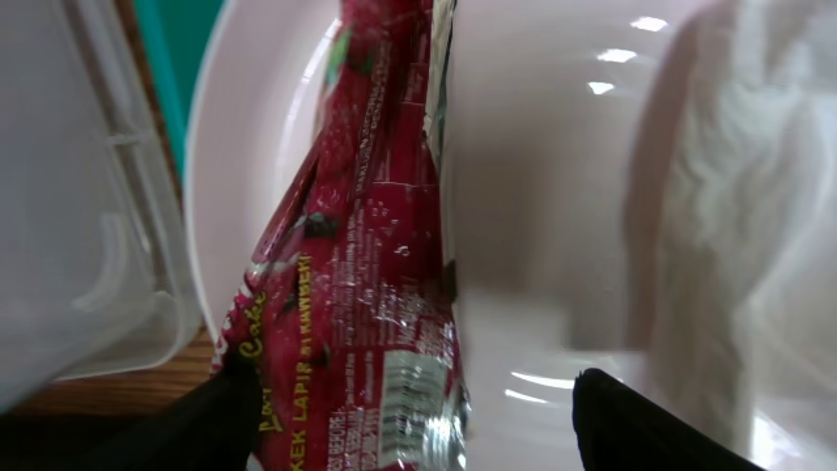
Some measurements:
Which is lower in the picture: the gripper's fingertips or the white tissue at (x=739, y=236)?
The gripper's fingertips
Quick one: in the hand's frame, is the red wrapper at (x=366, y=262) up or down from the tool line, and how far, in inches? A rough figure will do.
1in up
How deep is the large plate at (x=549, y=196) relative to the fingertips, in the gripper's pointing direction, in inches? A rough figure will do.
1in
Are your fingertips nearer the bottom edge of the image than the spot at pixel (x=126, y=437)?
No
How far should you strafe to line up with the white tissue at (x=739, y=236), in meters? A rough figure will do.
0.05m right
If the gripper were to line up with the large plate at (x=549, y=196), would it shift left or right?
Right
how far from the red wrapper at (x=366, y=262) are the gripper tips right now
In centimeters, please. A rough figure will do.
3cm
